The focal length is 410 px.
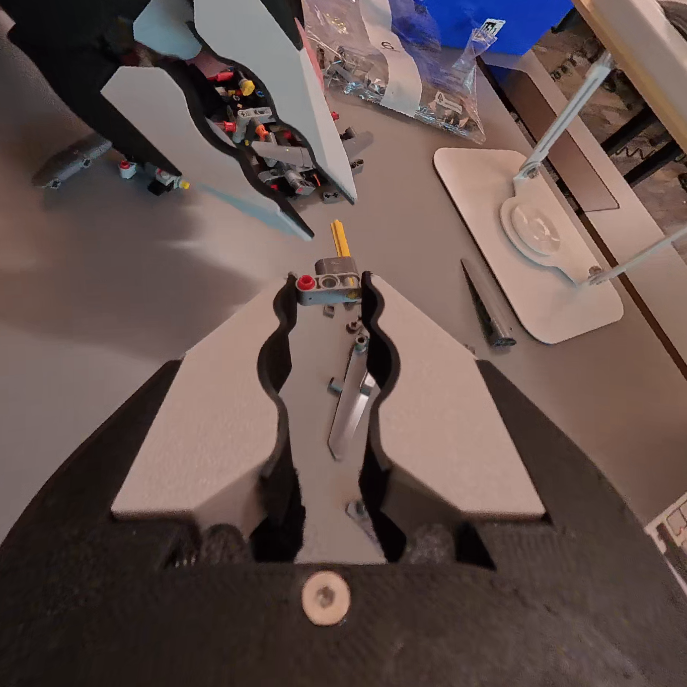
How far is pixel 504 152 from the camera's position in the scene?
1.525 feet

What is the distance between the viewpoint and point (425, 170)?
394 millimetres

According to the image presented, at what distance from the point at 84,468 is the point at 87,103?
5.98 inches

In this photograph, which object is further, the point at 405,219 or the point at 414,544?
the point at 405,219

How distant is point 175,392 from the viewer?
0.274ft

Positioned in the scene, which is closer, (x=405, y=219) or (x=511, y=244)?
(x=405, y=219)

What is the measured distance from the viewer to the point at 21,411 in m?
0.19

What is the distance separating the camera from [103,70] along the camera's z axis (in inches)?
5.68

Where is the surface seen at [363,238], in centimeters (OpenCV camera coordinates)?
(1.5, -8.7, 32.3)

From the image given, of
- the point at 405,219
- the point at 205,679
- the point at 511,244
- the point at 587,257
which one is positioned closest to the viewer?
the point at 205,679

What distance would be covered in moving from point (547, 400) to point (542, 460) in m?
0.30

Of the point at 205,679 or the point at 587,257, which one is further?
the point at 587,257

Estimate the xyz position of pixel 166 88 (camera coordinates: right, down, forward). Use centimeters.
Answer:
(-6.9, -10.0, 14.9)

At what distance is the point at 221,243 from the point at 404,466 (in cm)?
23.3

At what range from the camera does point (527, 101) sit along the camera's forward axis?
0.56 m

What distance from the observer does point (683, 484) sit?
0.37 m

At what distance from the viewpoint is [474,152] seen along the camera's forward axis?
437 millimetres

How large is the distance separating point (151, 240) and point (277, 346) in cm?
19.1

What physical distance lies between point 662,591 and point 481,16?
2.079 feet

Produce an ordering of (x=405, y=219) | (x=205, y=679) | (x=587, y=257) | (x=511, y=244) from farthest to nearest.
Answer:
(x=587, y=257)
(x=511, y=244)
(x=405, y=219)
(x=205, y=679)

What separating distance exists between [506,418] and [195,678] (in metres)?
0.06

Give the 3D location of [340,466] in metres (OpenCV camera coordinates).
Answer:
(-0.002, 0.071, 0.245)

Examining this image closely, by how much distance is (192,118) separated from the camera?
15.6 cm
